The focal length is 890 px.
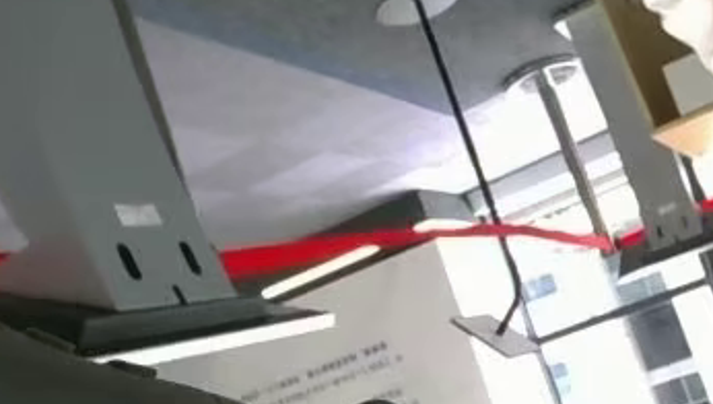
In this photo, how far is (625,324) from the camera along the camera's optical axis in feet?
16.573

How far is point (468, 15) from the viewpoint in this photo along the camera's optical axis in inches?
124.00

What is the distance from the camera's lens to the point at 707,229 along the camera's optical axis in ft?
10.115

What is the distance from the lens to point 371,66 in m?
3.315

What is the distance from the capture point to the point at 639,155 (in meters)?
3.211

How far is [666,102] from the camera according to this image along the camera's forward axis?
7.887 ft

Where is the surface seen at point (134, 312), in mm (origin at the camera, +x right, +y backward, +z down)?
(-240, -1022, 123)

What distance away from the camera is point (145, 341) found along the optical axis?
0.999 meters

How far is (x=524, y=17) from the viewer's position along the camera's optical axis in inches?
131.07

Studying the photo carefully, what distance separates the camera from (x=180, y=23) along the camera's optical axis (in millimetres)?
2590
